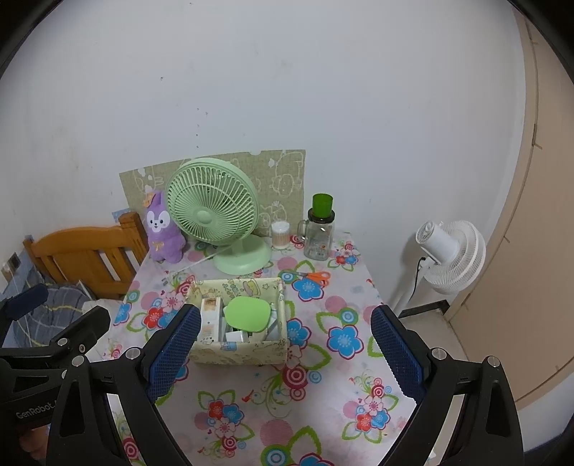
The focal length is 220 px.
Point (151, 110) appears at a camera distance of 0.446 m.
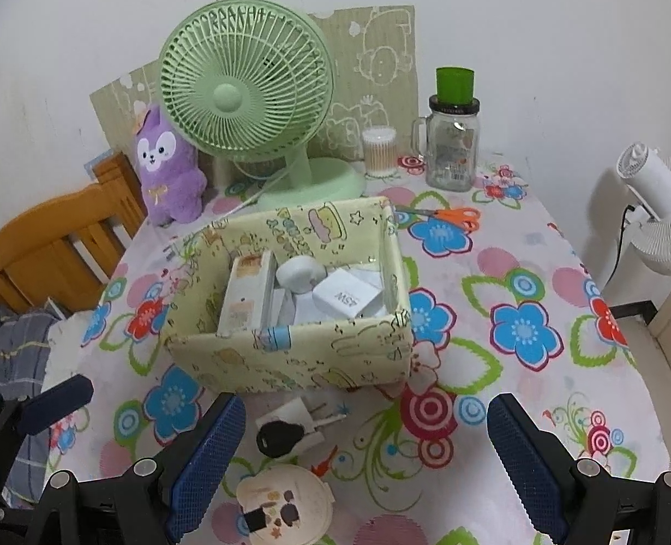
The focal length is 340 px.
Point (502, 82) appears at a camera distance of 0.478 m.
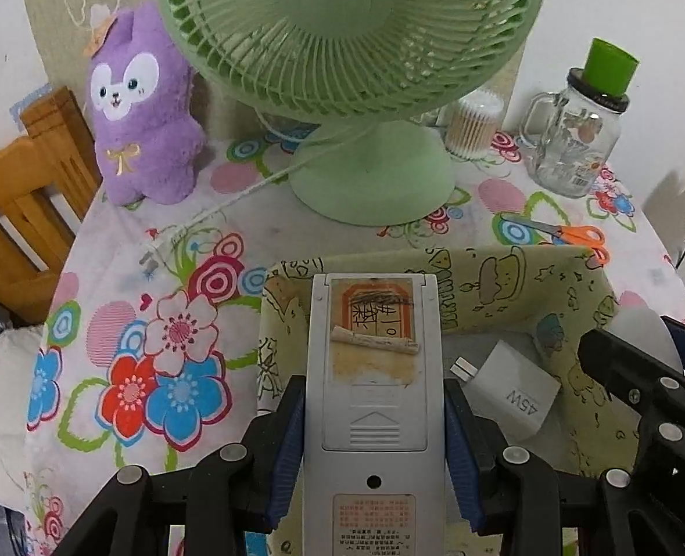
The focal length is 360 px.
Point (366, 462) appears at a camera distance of 0.094 m.
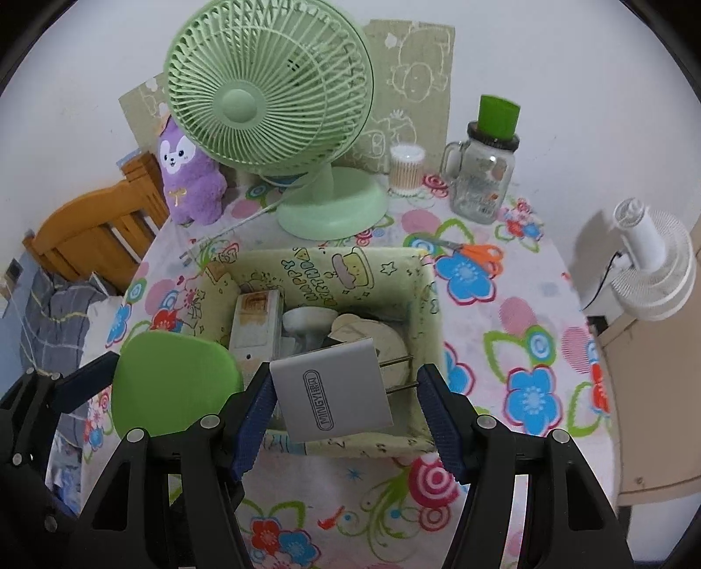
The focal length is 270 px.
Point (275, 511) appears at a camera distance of 0.186 m.
